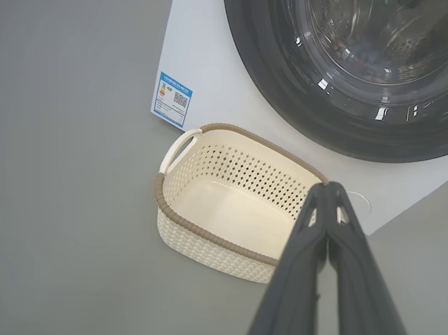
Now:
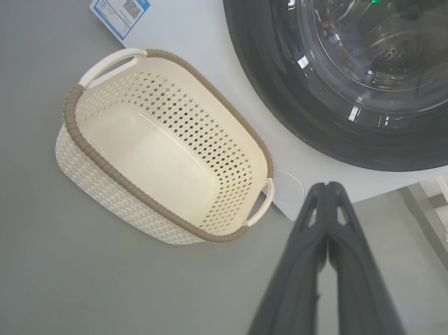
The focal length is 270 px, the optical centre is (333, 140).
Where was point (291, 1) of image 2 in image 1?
[297, 39]
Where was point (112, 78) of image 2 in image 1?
[181, 159]
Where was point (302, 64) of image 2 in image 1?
[323, 85]
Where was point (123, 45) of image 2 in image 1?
[183, 131]
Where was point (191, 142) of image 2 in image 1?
[259, 191]
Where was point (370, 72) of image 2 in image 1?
[388, 70]
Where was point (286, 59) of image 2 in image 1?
[310, 90]
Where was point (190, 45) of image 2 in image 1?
[231, 110]
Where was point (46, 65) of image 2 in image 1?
[133, 166]
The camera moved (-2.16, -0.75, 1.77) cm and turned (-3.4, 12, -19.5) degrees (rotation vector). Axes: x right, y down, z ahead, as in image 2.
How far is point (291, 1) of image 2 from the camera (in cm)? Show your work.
Same point in image 1: (297, 39)
Lens distortion: small
With the camera's turn undone = (297, 39) rotated by (3.4, -12, 19.5) degrees = (278, 0)
Disparity in x = 278 - 291 = -13 px
Pixels from centre = 278 - 333 = -55 px
Depth = (focal length * move right - pixels from centre * move ahead) / disparity = (270 * (-2.16) - (-55) * 1.77) / (-13) = (-583.2 - (-97.35)) / (-13) = -485.85 / (-13) = 37.4 cm
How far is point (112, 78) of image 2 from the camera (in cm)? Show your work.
Same point in image 1: (181, 159)
Lens distortion: too large to triangulate
Depth ~ 33.3 cm
